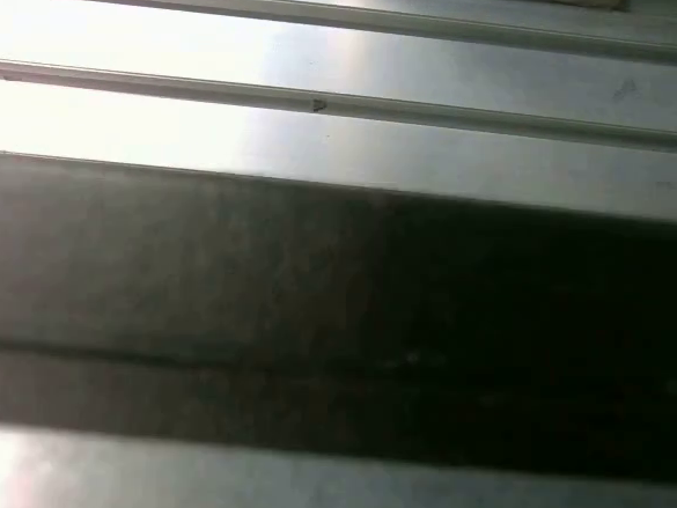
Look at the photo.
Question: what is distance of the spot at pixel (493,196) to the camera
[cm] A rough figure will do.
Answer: Approx. 19 centimeters

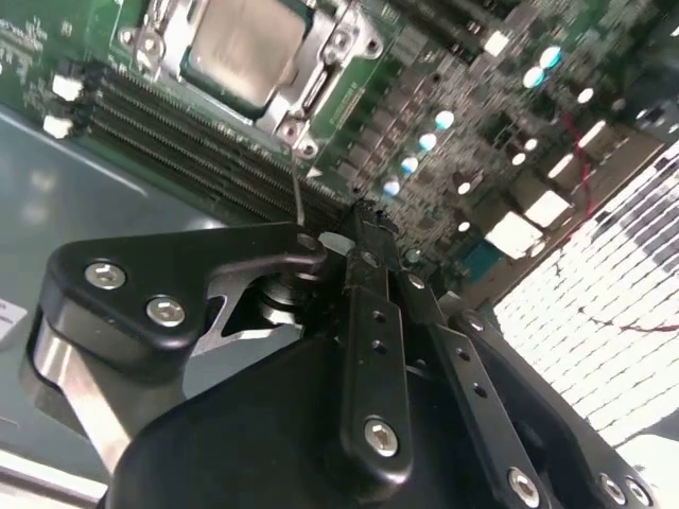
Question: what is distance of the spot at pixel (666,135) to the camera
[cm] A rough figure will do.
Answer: Approx. 17 centimeters

